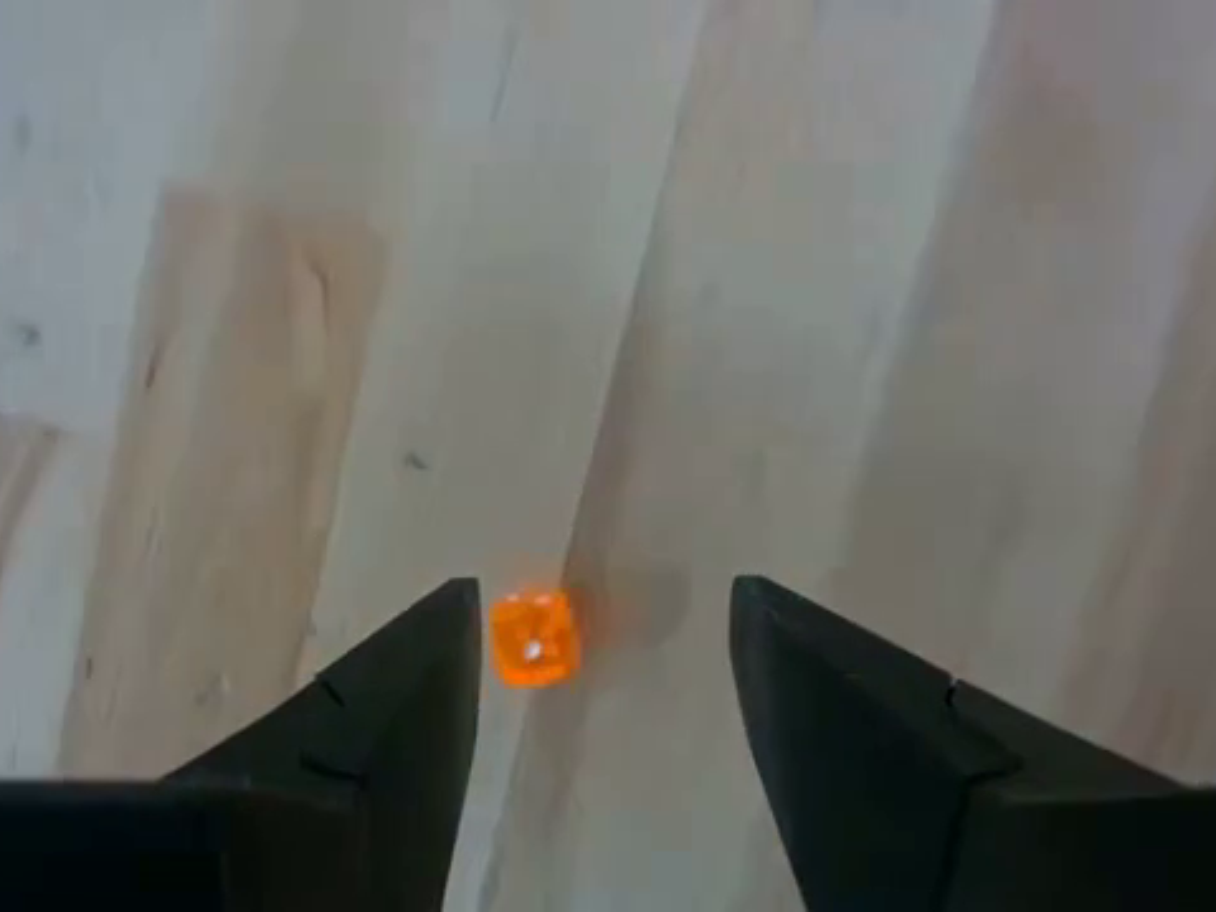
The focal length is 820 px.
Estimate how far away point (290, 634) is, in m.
0.154
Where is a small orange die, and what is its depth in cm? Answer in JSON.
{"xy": [533, 616], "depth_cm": 14.3}
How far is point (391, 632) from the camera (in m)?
0.087
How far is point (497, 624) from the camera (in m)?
0.145
